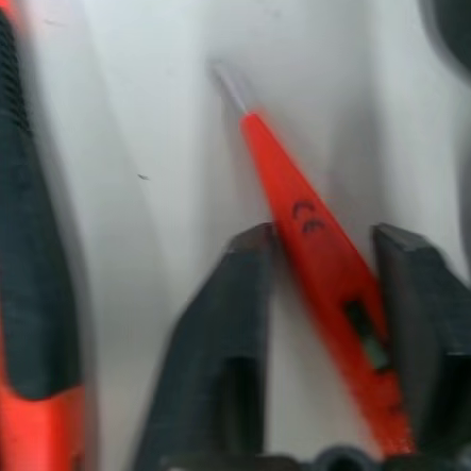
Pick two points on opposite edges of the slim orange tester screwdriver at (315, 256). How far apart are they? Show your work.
True size ≈ 1.5 cm
Edge pixels: (292, 266), (351, 242)
Size in the image = √((351 - 292)² + (266 - 242)²) = 64 px
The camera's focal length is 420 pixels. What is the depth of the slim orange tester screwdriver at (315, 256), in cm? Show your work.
Distance = focal length · true size / size in the image = 420 · 1.5 / 64 = 9.8 cm
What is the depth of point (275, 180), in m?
0.098
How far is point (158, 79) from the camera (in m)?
0.105
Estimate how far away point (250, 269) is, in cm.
7.4
